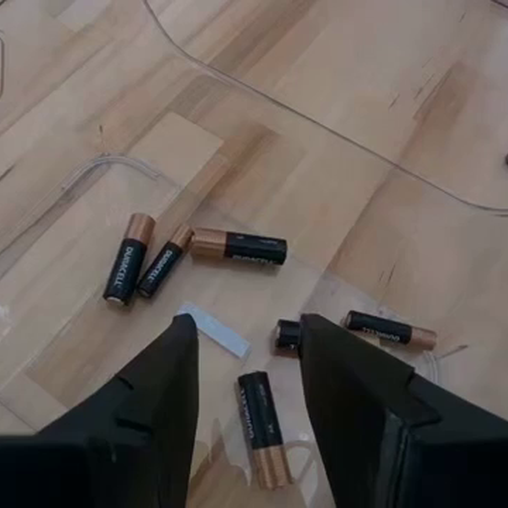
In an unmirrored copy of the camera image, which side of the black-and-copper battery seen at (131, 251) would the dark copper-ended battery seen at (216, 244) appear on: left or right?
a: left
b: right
b
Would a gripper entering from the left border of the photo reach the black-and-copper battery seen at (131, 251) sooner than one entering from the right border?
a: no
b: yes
b
